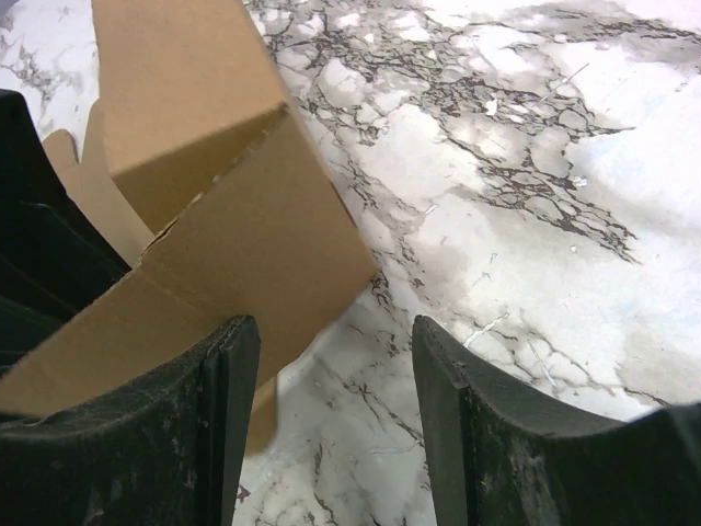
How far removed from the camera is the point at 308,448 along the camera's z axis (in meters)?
0.180

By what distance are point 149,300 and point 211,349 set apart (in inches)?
1.03

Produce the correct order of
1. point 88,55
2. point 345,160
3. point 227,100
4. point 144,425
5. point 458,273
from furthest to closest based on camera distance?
point 88,55, point 345,160, point 458,273, point 227,100, point 144,425

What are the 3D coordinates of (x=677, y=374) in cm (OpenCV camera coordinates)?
(10.4, 3.6, 15.0)

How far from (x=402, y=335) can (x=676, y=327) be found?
3.65 inches

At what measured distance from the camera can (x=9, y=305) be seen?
0.464ft

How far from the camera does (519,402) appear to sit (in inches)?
3.10

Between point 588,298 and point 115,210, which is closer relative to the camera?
point 588,298

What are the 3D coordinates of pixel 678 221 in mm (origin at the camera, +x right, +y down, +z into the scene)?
(118, -15, 169)

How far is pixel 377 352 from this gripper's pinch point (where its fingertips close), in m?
0.043

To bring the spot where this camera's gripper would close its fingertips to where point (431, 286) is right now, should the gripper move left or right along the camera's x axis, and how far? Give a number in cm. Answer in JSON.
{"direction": "right", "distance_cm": 3.8}

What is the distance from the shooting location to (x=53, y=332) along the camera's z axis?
146 mm

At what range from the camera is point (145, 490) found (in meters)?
0.068

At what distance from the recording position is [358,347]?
0.623 feet

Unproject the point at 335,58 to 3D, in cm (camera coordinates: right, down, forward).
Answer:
(-0.8, -11.4, 26.5)

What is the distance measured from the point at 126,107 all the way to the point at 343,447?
0.134 m

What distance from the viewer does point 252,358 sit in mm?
139

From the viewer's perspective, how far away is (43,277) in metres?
0.188

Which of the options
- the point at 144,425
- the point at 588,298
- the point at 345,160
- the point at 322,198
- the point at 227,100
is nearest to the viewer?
the point at 144,425

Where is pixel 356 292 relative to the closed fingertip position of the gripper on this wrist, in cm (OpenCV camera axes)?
(0.8, -0.8, 4.1)

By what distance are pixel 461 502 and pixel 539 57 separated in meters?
0.206

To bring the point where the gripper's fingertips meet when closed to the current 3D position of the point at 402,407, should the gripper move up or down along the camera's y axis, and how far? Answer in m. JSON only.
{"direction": "down", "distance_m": 0.033}

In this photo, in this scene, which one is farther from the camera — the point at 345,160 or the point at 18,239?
the point at 345,160

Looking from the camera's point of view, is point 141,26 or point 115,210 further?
point 115,210

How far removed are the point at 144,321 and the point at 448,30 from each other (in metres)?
0.209

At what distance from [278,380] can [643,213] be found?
155mm

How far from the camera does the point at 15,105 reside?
0.556ft
